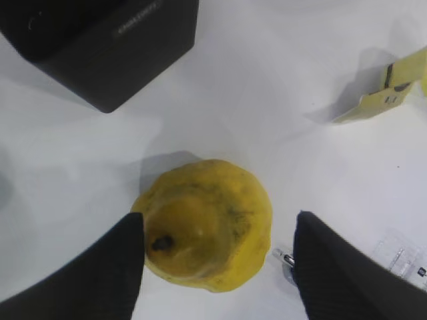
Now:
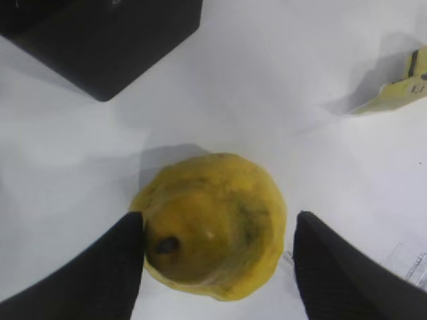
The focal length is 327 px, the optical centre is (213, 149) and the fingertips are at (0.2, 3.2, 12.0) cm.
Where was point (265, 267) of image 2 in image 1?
[252, 262]
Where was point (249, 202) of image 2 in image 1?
[236, 203]
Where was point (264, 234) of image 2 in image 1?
[250, 232]
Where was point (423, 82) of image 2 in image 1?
[396, 93]
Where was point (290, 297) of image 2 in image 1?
[280, 290]
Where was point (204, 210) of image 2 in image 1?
[196, 211]
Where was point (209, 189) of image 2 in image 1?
[200, 193]
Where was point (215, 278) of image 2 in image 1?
[205, 271]
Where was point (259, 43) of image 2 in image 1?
[249, 58]
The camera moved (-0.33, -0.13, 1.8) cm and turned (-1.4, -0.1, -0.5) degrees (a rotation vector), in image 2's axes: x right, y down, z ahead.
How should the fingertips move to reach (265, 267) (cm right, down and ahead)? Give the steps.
Match in image 1: (252, 262)
Lens distortion: small
With the camera's turn undone = (252, 262) rotated by (1.4, 0.1, 0.5) degrees = (251, 253)
Disparity in x = 251 - 265 = -14 px
Pixels from centre = 251 - 213 = 38 px
Depth = (focal length * move right - pixels from centre * move ahead) / disparity = (327 * (-0.33) - 38 * 1.8) / (-14) = (-107.91 - 68.4) / (-14) = -176.31 / (-14) = 12.6 cm
Right of the camera = (x - centre x) * depth / focal length = (265 - 213) * 12.6 / 327 = 2.0 cm
Down from the camera = (y - centre y) * depth / focal length = (267 - 149) * 12.6 / 327 = 4.5 cm
Offset = (right, down, depth) - fingertips = (2.0, 4.5, 12.6) - (0.2, 3.2, 12.0) = (1.8, 1.3, 0.6) cm
Between the fingers? maybe
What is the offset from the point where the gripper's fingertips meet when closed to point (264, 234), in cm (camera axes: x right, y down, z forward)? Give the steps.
Match in image 1: (250, 232)
Lens distortion: small
With the camera's turn undone = (250, 232) rotated by (1.4, 0.1, 0.5) degrees = (250, 224)
Disparity in x = 250 - 264 = -14 px
Pixels from centre = 250 - 213 = 37 px
Depth = (focal length * move right - pixels from centre * move ahead) / disparity = (327 * (-0.33) - 37 * 1.8) / (-14) = (-107.91 - 66.6) / (-14) = -174.51 / (-14) = 12.5 cm
Right of the camera = (x - centre x) * depth / focal length = (264 - 213) * 12.5 / 327 = 1.9 cm
Down from the camera = (y - centre y) * depth / focal length = (234 - 149) * 12.5 / 327 = 3.2 cm
Offset = (right, down, depth) - fingertips = (1.9, 3.2, 12.5) - (0.2, 3.2, 12.0) = (1.7, 0.0, 0.5) cm
Between the fingers? yes
